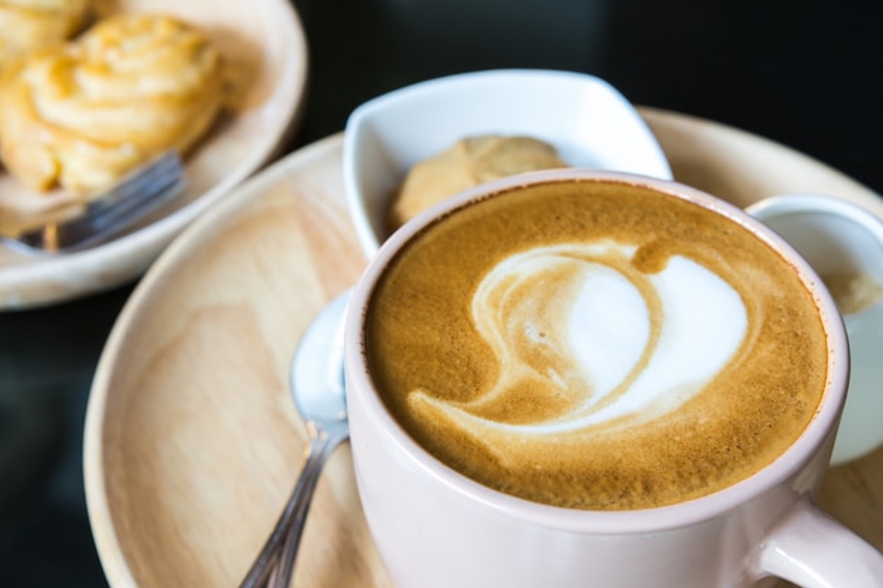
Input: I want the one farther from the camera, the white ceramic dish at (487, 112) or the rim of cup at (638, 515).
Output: Farther: the white ceramic dish
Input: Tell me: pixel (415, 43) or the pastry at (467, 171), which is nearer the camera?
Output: The pastry at (467, 171) is closest.
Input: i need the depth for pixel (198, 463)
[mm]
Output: Its depth is about 311mm.
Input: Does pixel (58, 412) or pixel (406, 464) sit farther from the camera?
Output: Pixel (58, 412), it's more distant.
